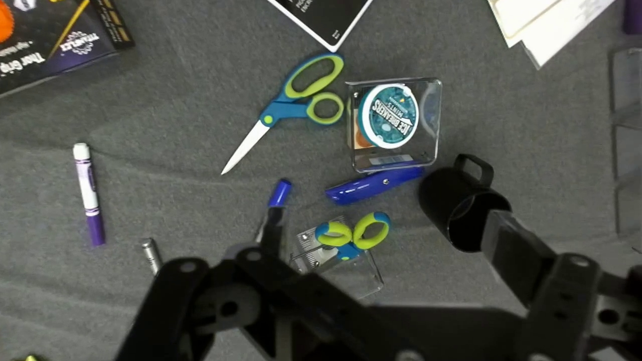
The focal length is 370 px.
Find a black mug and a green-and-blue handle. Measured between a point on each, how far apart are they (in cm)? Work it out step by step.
Black mug: at (458, 197), depth ≈ 44.0 cm
Green-and-blue handle: at (282, 109), depth ≈ 45.2 cm
Gap across the image ≈ 23.7 cm
Depth gap = 45.2 - 44.0 = 1.2 cm
Distance = √(gap across the image² + depth gap²) = √(23.7² + 1.2²) = 23.7 cm
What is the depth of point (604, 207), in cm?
60.0
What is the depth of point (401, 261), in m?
0.582
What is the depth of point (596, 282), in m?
0.105
